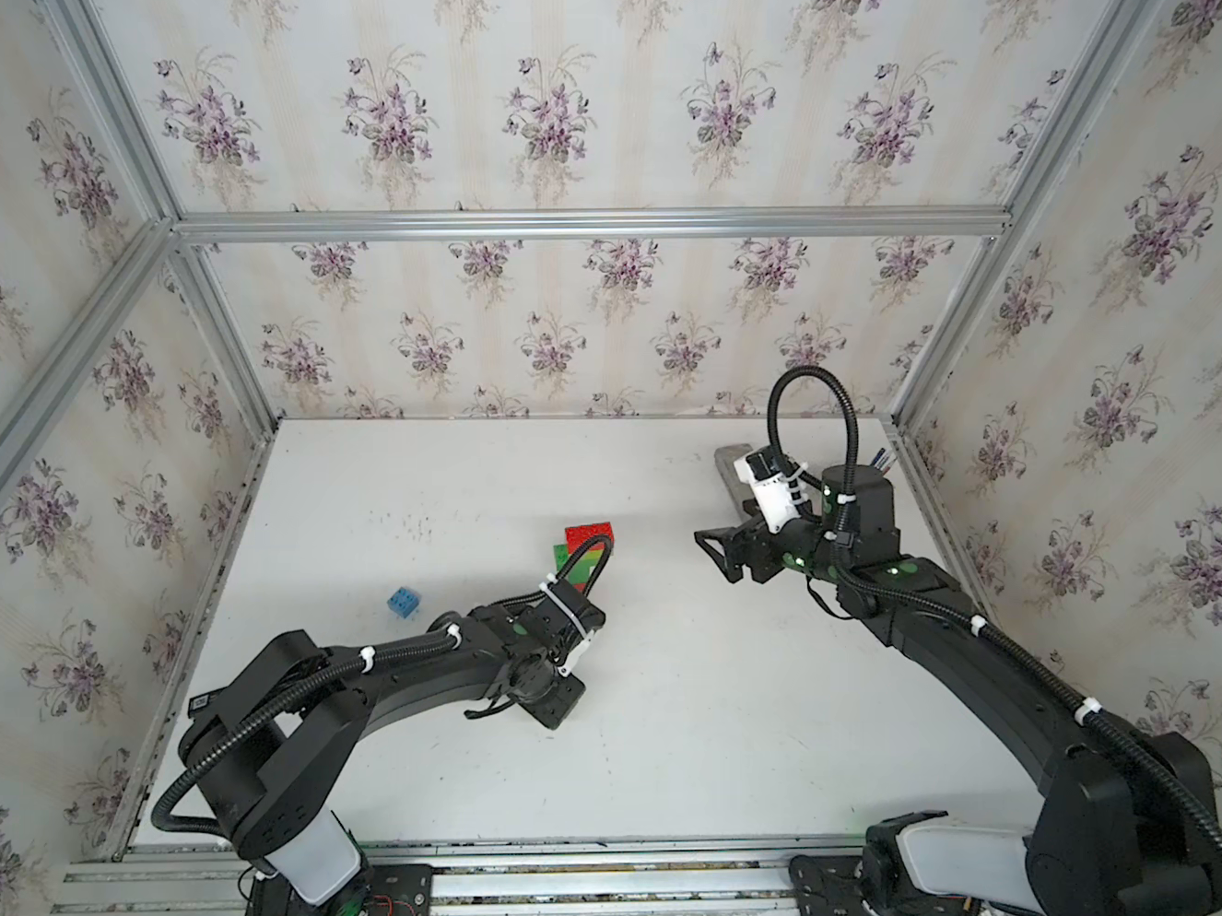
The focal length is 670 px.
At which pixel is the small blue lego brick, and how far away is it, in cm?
(404, 600), 97.0 cm
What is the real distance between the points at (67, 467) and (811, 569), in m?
0.84
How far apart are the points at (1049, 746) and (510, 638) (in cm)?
42.1
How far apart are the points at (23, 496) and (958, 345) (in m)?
1.31
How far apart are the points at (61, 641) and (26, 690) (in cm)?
6.1
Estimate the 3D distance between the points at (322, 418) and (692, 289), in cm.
69.9
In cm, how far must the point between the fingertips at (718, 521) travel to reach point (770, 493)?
11.3
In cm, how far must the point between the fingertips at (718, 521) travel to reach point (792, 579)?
12.3
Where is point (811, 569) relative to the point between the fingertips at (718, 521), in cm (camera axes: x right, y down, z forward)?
6.9, 4.4, -13.2
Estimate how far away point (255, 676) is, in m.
0.47
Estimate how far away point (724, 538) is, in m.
0.74
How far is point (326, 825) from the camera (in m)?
0.56
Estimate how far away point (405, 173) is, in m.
0.94
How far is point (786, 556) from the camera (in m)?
0.73
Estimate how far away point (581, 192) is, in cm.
96.1
